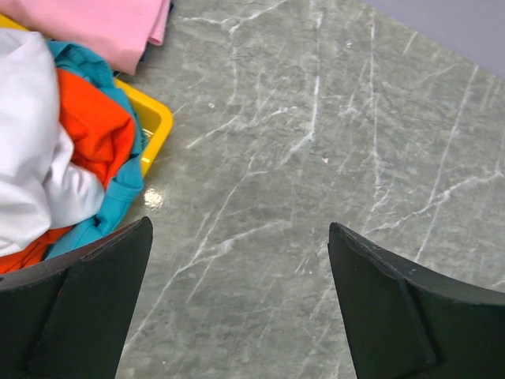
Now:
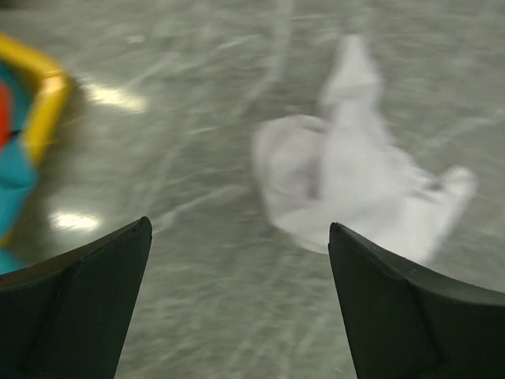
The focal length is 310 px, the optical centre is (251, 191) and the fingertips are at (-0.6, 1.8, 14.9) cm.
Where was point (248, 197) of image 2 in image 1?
[293, 232]
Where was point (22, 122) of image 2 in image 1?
[138, 149]
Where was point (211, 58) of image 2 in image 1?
[264, 121]
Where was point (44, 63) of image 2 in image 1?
[162, 109]
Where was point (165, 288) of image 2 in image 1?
[219, 313]
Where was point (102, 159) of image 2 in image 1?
[179, 191]
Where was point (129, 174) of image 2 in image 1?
[198, 204]
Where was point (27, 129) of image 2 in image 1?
[142, 152]
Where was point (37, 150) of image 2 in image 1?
[146, 167]
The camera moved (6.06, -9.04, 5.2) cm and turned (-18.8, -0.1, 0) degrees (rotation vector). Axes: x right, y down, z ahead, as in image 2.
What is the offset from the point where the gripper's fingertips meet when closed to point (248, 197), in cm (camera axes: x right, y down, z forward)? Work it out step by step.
Match in image 1: (293, 232)
Lens distortion: small
Without the rotation = (293, 232) rotated by (18.8, 0.1, 0) degrees = (294, 129)
Parallax in y = 129 - 197 = -68 px
Pixels from centre = 129 - 191 = -62 px
Depth = (focal length * move down - pixels from centre * move ahead) / parallax = (310 * (-9.04) - (-62) * 5.2) / (-68) = (-2802.4 - (-322.4)) / (-68) = -2480 / (-68) = 36.5 cm
Right of the camera = (x - centre x) * depth / focal length = (248 - 251) * 36.5 / 310 = -0.4 cm
Down from the camera = (y - centre y) * depth / focal length = (197 - 191) * 36.5 / 310 = 0.7 cm
Offset = (right, down, depth) - fingertips = (-0.4, 0.7, 36.5) - (-0.6, 1.8, 14.9) = (0.2, -1.1, 21.6) cm
Would the fingertips close on that exact spot? no
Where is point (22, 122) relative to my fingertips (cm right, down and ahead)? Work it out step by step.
Match in image 1: (138, 149)
Lens distortion: small
Without the rotation = (138, 149) rotated by (18.8, 0.1, 0) degrees = (127, 36)
Parallax in x = 127 - 22 = 105 px
Pixels from centre = 127 - 251 = -124 px
Depth = (focal length * move right - pixels from centre * move ahead) / parallax = (310 * 6.06 - (-124) * 5.2) / 105 = (1878.6 - (-644.8)) / 105 = 2523.4 / 105 = 24.0 cm
Right of the camera ~ -18.0 cm
Down from the camera ~ -5.4 cm
Offset = (right, down, depth) - fingertips = (-18.0, -5.4, 24.0) - (-0.6, 1.8, 14.9) = (-17.4, -7.2, 9.1) cm
Would the fingertips close on that exact spot? no
